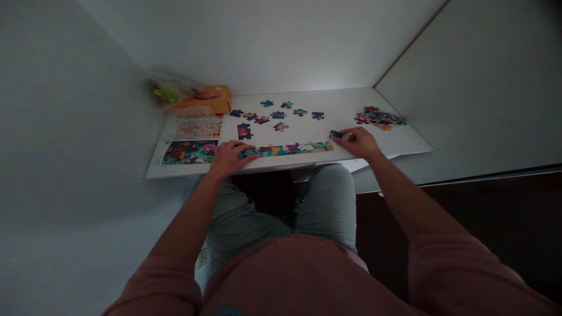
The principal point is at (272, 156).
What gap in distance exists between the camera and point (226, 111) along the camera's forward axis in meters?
0.513

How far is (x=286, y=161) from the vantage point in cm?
41.2

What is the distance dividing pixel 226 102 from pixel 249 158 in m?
0.300

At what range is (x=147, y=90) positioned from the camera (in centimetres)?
42.7

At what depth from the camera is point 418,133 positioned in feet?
1.533

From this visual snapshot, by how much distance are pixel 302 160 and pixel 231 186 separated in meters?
0.290

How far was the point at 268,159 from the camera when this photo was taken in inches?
16.28

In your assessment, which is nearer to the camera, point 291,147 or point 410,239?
point 410,239

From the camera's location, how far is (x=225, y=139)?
0.461 meters

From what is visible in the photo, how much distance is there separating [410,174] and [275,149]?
467 mm

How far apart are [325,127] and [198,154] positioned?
1.456ft

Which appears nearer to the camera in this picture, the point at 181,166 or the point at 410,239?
the point at 410,239

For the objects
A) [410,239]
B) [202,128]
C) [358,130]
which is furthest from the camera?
[202,128]

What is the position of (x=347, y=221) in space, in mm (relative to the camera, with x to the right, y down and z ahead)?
(225, 258, 405)

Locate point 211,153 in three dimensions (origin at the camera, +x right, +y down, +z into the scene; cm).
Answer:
(-19.1, -1.3, 42.5)

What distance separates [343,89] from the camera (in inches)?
23.86

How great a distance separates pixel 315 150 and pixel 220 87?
472 mm

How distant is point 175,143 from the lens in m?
0.452

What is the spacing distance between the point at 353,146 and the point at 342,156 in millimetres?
49

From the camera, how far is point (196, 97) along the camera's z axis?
0.483 metres

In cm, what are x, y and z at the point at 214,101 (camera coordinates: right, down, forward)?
(-20.2, -25.4, 47.7)

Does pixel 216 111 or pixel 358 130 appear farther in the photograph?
pixel 216 111

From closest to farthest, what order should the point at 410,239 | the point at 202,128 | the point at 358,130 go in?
the point at 410,239 → the point at 358,130 → the point at 202,128
